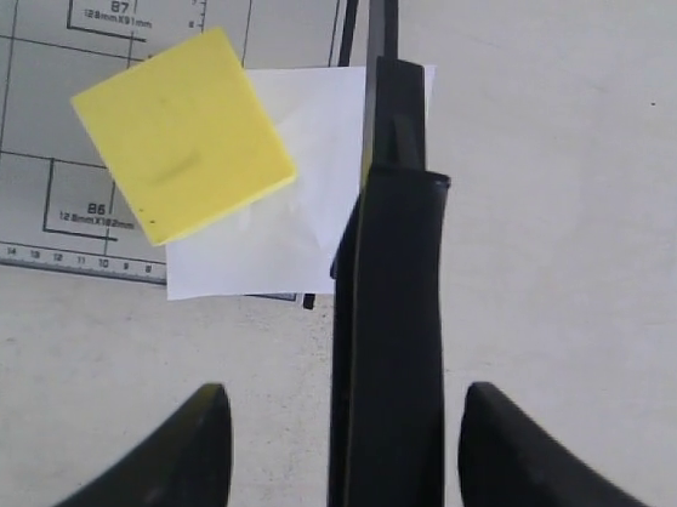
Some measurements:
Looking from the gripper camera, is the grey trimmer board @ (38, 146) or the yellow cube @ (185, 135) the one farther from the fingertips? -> the grey trimmer board
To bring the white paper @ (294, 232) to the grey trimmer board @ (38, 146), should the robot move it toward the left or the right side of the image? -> left
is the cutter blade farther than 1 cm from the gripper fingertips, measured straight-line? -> yes
